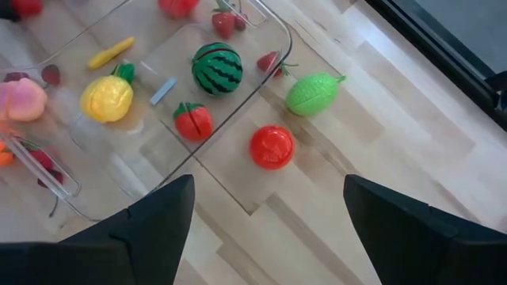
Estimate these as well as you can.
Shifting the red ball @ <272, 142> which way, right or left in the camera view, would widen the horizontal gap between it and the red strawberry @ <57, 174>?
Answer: right
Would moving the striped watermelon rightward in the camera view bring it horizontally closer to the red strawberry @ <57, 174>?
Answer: no
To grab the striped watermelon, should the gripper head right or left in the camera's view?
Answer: left
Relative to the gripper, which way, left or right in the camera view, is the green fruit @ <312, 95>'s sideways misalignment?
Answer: right
